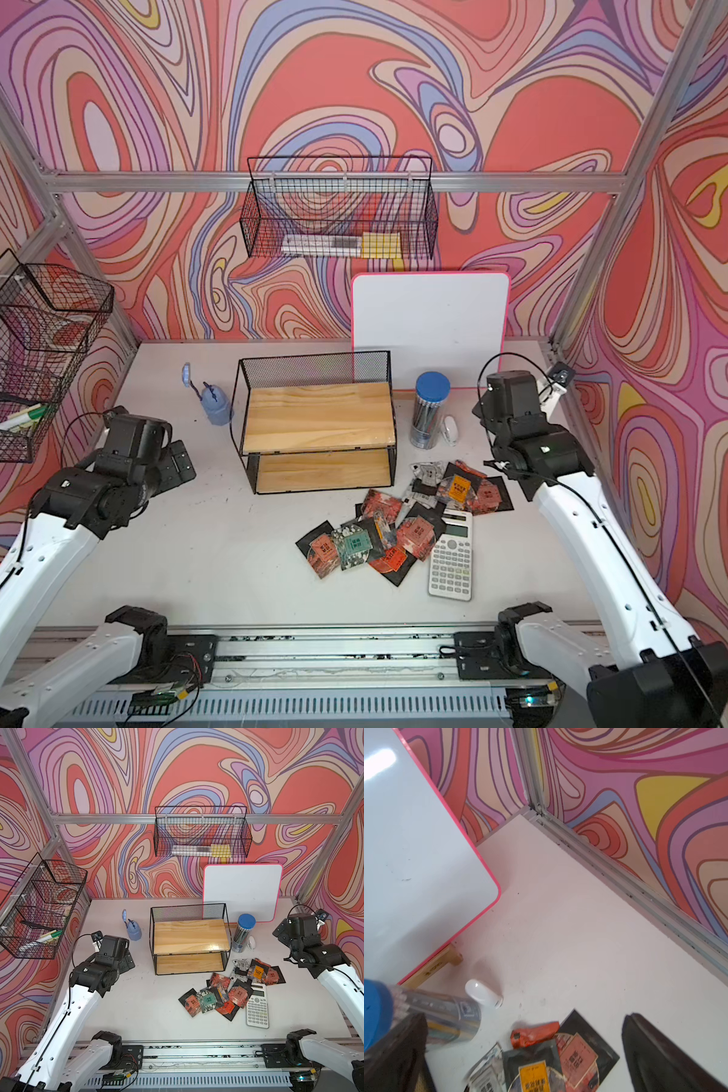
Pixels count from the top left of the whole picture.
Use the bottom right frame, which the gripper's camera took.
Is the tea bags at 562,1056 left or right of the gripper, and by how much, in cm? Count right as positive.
4.6

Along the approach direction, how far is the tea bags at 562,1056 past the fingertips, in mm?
116

